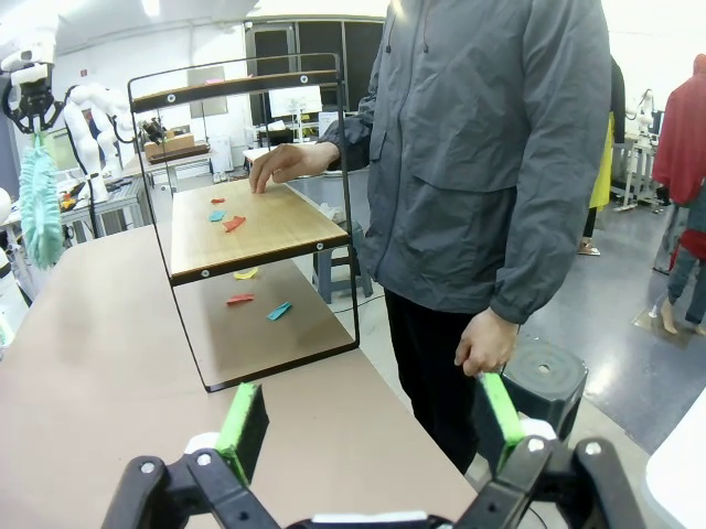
Question: I'm checking: the spot at pixel (537, 116) further than 60 centimetres from the camera? Yes or no?
Answer: no

Question: How far is the spot at pixel (130, 23) from where the picture was taken? [centimeters]
Answer: 409.3 centimetres

Question: How far from the camera would you say the spot at pixel (92, 72) is? [centimeters]
Answer: 427.5 centimetres

Question: Do you think the spot at pixel (579, 38) or the spot at pixel (620, 96) is closer to the camera?
Answer: the spot at pixel (579, 38)

